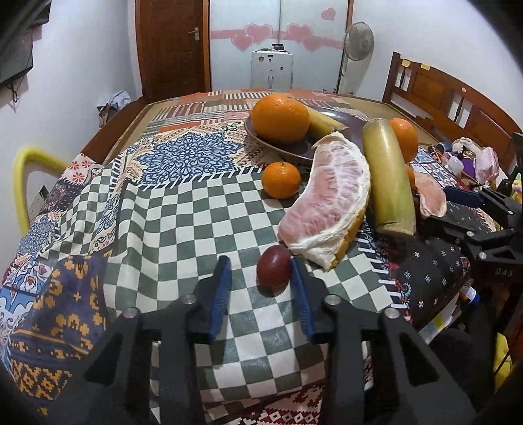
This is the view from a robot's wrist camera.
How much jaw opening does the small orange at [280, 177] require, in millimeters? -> 32 mm
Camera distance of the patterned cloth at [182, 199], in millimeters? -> 171 mm
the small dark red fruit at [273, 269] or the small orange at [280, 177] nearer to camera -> the small dark red fruit
